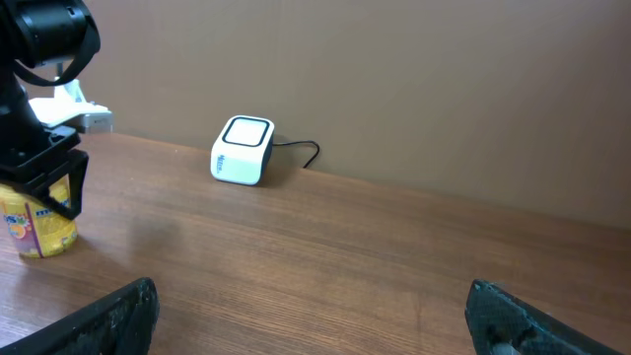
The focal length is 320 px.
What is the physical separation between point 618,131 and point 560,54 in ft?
0.556

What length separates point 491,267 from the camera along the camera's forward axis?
0.428 metres

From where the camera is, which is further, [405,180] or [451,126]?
[405,180]

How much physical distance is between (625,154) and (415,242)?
1.360 ft

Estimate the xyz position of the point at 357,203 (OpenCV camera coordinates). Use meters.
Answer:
(0.076, 0.046, 0.546)

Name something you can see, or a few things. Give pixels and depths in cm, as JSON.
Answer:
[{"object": "can", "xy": [38, 226], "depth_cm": 32.6}]

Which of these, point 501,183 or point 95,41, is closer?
point 95,41

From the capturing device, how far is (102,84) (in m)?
0.684

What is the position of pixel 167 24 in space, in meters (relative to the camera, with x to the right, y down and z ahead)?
(-0.277, -0.290, 0.605)

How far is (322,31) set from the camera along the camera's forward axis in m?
0.556

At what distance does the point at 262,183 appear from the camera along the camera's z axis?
0.568 meters

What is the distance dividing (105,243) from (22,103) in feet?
0.569

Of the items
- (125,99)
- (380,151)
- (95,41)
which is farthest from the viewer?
(125,99)

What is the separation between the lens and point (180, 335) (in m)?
0.283

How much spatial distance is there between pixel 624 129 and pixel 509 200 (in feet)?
0.673

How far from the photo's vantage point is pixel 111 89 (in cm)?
68.5

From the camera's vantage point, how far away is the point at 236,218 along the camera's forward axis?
0.461 meters

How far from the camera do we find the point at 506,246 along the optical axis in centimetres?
48.1
